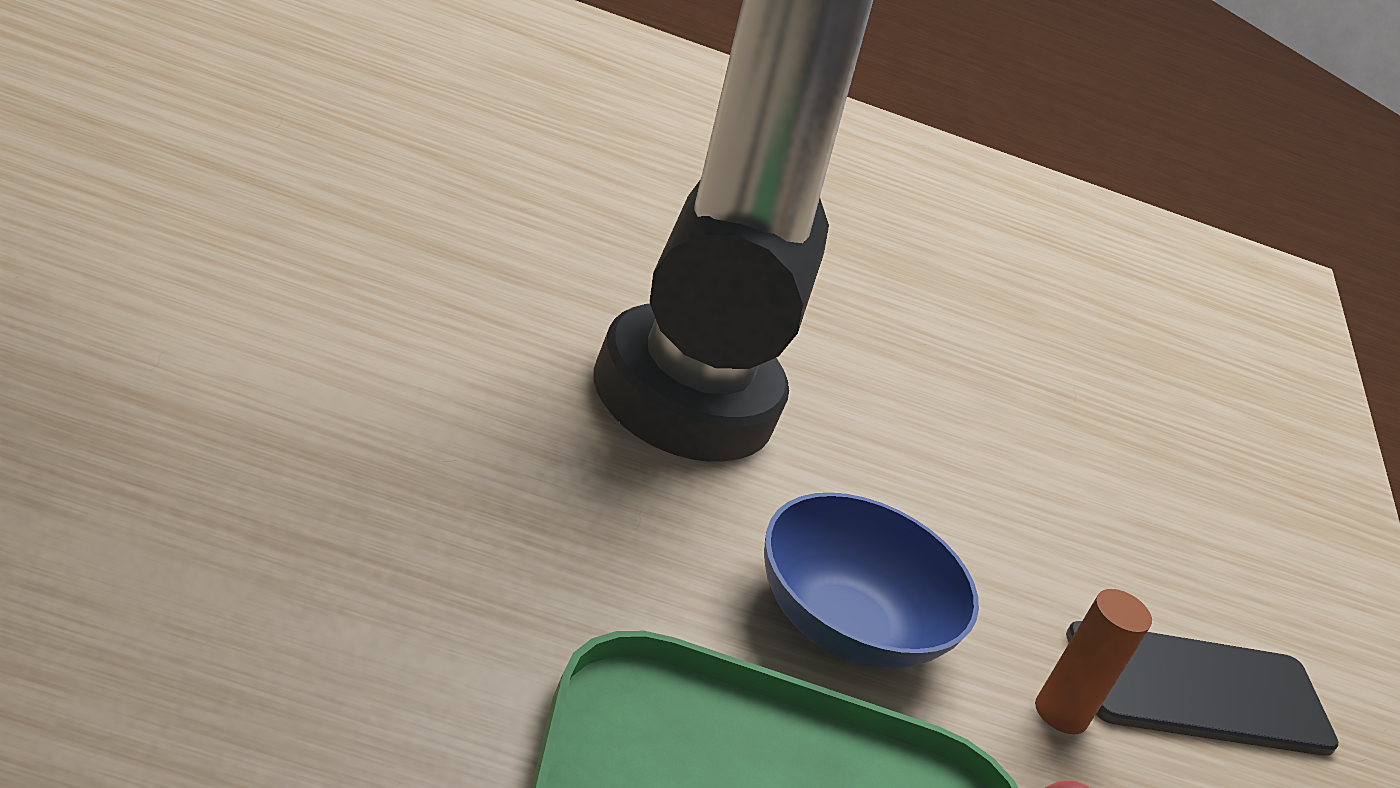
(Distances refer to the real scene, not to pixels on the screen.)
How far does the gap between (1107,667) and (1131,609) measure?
3.4 cm

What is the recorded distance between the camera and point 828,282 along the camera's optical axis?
1.540 m

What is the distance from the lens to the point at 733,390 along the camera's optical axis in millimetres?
1335

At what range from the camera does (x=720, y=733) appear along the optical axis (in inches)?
45.42

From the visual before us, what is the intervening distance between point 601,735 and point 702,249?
289mm

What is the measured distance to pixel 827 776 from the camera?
3.791 ft

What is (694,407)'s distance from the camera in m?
1.312

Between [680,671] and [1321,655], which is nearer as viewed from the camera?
[680,671]

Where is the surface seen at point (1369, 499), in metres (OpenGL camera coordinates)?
(0.460, -0.073, -1.555)

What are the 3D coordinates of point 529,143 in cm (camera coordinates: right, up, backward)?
(-11.7, 17.2, -155.1)

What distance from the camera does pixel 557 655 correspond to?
3.816 ft

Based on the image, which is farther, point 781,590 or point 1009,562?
point 1009,562

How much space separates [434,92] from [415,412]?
14.09 inches

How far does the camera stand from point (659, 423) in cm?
131.6

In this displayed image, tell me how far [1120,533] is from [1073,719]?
0.208 meters

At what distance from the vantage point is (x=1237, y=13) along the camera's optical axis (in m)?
4.338

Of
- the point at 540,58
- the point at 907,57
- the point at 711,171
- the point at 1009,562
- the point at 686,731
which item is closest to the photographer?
the point at 686,731
